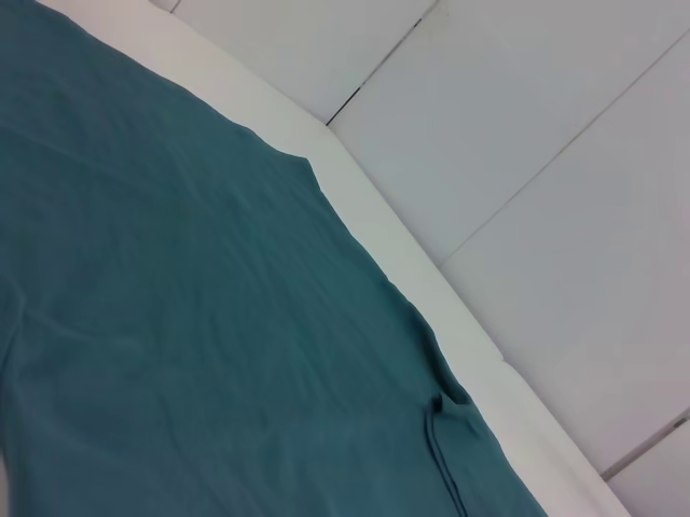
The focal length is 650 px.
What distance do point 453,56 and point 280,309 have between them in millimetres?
747

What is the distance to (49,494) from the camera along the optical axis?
22.3cm

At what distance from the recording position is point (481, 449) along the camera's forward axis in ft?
1.773

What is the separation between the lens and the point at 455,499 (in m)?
0.460

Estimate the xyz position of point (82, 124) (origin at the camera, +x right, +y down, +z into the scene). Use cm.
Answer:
(-17.8, -9.7, 46.3)

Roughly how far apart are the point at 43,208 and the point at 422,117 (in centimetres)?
83.0

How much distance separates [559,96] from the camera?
3.171 feet

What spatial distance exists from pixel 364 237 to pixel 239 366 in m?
0.472

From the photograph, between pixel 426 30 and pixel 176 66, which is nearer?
pixel 176 66

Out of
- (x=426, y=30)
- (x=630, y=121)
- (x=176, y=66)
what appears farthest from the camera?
(x=426, y=30)

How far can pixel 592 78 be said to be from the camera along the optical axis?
0.942 metres

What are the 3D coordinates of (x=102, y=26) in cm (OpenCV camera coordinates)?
(-23.5, -23.8, 66.5)

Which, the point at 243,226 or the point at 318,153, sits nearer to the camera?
the point at 243,226

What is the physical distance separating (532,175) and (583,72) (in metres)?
0.160

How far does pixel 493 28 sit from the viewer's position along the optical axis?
1049mm

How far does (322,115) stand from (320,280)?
2.188 feet

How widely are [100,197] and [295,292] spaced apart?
0.173 m

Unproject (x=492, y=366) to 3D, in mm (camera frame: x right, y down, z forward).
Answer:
(194, 131, 826)

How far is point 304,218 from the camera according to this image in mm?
685

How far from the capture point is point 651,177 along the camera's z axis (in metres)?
0.873

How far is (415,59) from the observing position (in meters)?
1.127

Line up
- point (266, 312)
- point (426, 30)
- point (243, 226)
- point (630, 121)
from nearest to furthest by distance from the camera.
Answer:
point (266, 312) < point (243, 226) < point (630, 121) < point (426, 30)

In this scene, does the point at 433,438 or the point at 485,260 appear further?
the point at 485,260
